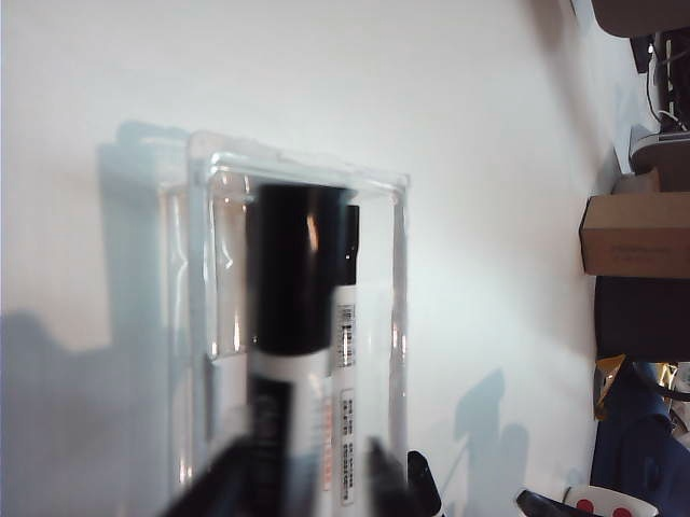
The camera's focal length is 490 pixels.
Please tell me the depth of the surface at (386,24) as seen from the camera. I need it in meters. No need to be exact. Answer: 0.23 m
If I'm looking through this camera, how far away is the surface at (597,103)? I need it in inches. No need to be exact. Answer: 23 in
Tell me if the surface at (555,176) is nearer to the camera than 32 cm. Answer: no
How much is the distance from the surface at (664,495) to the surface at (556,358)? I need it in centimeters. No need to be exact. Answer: 26 cm
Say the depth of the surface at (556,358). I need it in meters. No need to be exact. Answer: 0.47 m
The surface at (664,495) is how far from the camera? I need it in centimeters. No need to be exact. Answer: 56 cm
